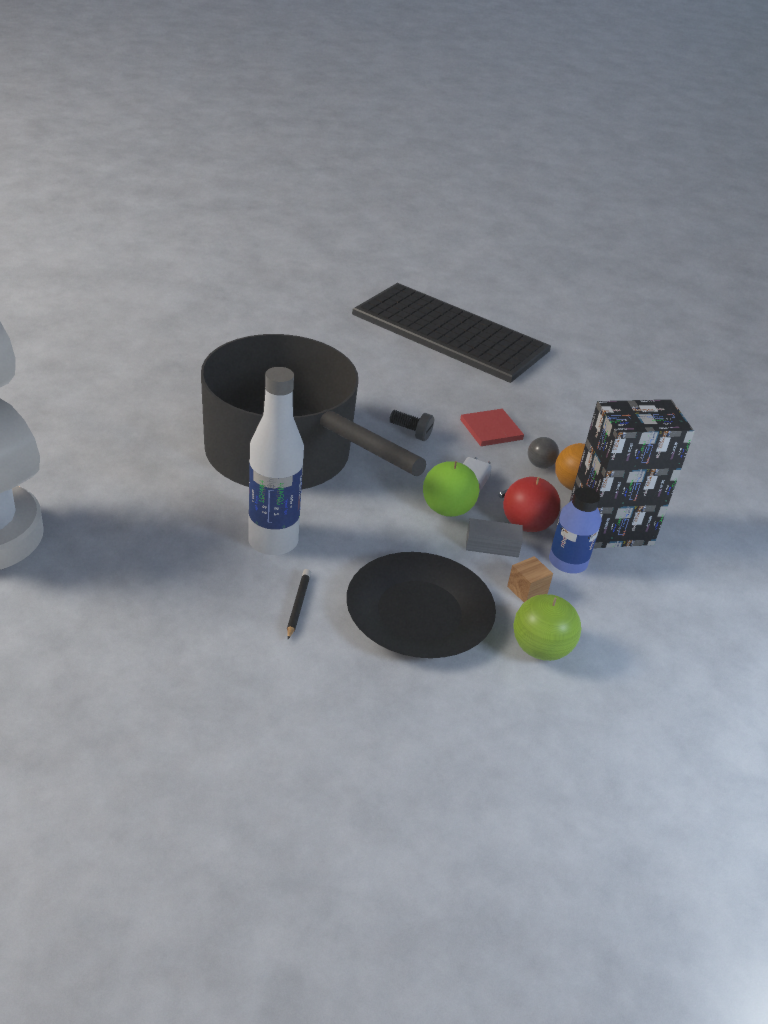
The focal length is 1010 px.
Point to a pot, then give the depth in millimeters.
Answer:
(311, 395), 1414 millimeters

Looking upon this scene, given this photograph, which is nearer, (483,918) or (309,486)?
(483,918)

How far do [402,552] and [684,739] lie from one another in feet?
1.233

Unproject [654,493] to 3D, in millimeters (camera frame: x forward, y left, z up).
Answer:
(1221, -326, 22)

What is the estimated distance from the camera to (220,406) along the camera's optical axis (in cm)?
123.5

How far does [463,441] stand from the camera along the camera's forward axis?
141.6 centimetres

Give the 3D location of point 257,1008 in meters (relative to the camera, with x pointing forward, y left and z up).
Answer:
(0.791, 0.099, -0.387)

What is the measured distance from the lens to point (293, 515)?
1.172 meters

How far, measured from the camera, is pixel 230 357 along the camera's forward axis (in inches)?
53.19

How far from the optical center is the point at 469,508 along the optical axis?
126.4cm

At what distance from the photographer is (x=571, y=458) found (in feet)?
4.322

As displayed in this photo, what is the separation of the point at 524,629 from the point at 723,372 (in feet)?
2.539

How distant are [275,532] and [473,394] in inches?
18.56

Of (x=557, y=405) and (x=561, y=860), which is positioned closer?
(x=561, y=860)

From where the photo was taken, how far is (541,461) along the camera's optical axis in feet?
4.464

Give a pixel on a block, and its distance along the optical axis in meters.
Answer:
[529, 579], 1.157 meters

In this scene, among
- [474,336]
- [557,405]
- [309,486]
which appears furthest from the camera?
[474,336]

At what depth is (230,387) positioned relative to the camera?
1.379 metres

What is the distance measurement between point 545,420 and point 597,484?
0.948 feet
